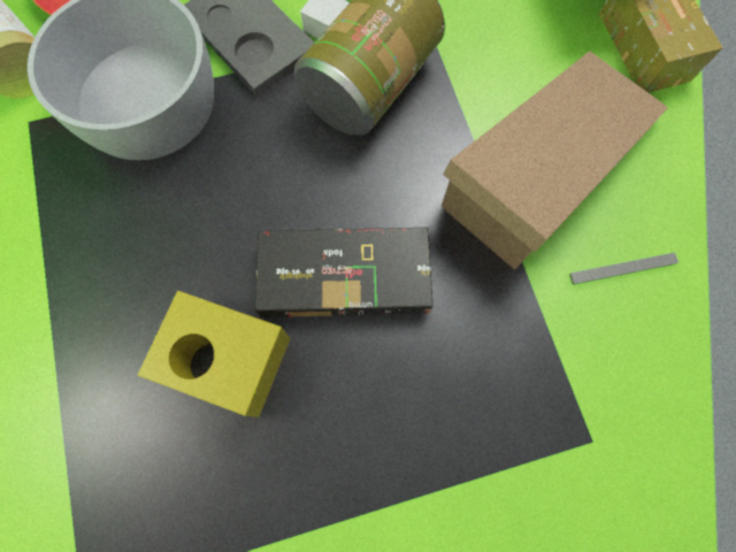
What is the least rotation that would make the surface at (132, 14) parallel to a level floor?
about 85°
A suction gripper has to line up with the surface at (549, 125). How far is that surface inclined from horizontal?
about 18°
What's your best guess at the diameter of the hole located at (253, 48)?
about 3.4 centimeters
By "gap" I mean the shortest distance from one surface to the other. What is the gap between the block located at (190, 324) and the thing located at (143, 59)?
about 12.5 centimeters
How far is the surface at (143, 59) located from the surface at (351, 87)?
about 20.7 centimeters
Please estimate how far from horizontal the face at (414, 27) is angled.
about 44°
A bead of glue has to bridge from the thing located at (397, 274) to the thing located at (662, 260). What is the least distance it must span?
about 10.8 centimeters
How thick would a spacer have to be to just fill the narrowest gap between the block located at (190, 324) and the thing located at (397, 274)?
about 0.7 centimeters
